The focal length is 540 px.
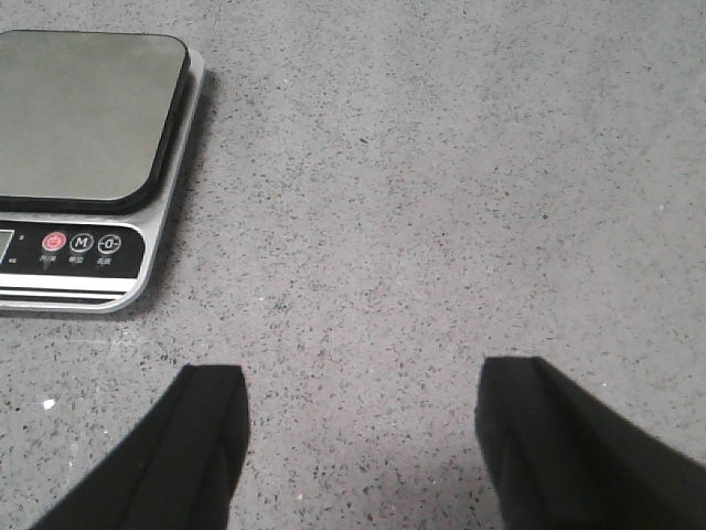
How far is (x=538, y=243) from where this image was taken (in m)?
0.324

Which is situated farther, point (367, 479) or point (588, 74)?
point (588, 74)

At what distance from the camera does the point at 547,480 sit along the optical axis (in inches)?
3.00

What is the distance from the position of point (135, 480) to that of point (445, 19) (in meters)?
0.447

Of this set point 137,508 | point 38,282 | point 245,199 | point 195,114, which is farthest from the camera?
point 195,114

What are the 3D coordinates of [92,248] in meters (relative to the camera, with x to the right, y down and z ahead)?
(-0.136, -0.002, 0.289)

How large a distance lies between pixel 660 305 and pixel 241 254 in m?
0.236

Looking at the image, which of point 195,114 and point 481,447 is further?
point 195,114

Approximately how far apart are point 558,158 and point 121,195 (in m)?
0.272

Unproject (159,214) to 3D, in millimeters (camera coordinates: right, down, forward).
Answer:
(-105, -21, 302)

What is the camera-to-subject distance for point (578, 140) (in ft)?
1.223

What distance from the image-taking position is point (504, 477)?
91 mm

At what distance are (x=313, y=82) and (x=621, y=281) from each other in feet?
0.808

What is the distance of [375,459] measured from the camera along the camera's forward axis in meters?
0.254

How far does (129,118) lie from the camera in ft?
1.060

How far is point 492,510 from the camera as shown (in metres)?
0.242

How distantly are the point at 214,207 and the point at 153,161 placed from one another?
0.044 meters

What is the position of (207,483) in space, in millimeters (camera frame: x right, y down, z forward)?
(-21, 33, 79)

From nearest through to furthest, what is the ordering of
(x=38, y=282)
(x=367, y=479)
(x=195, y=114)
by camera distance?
1. (x=367, y=479)
2. (x=38, y=282)
3. (x=195, y=114)

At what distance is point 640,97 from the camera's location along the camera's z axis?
0.399 m

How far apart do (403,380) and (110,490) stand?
0.214 metres

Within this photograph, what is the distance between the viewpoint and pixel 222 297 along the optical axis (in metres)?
0.299
